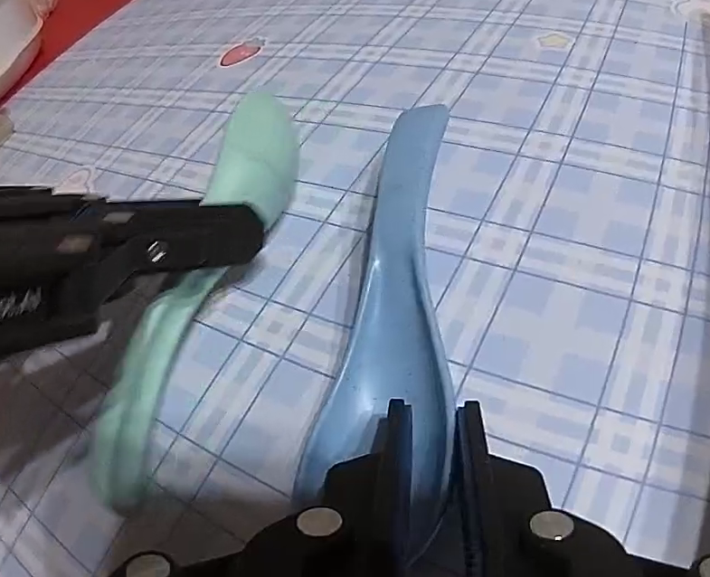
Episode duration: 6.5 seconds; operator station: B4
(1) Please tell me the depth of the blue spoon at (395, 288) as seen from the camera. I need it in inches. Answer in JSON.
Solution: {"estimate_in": 5.9}
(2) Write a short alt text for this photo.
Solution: Black robot grippers reach over a blue spoon and a mint green utensil on a checked tablecloth.
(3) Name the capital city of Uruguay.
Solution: Montevideo
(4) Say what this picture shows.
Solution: It shows a blue spoon and a pale green utensil on a blue and white plaid cloth, with black gripper parts reaching in from the left and the bottom.
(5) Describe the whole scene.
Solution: A blue spoon lies on a light blue and white plaid cloth, with black gripper jaws at the bottom of the view over its bowl. To its left is a mint green utensil, with another black gripper arm reaching across it. Part of something red and a pale object show in the top left corner.
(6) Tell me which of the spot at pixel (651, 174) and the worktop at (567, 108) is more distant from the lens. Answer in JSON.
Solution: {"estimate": "worktop at (567, 108)"}
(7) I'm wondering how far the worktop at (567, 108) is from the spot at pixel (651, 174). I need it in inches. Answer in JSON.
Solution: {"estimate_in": 1.9}
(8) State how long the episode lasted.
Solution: The episode lasted 6.5 seconds.
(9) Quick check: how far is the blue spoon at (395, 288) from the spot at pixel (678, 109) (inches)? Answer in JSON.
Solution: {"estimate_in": 5.5}
